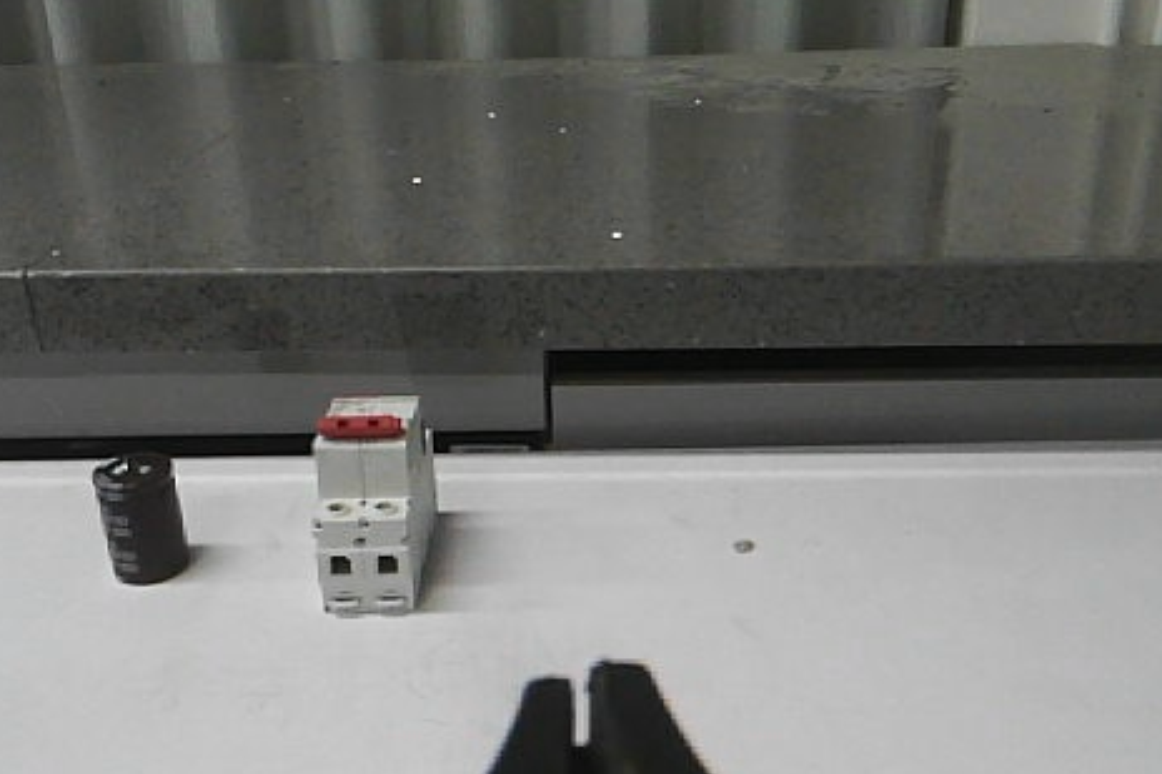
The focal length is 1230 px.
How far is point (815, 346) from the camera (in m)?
0.581
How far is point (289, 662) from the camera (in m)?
0.445
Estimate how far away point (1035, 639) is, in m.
0.445
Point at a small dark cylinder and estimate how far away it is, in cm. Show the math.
Pixel: (136, 484)
Edges: (129, 457), (153, 583)
Size in the image = √((153 − 129)² + (583 − 457)²) = 128 px
Actual size ≈ 5.1 cm
Depth = focal length × actual size ÷ size in the image = 1230 × 5.1 ÷ 128 = 49.0 cm
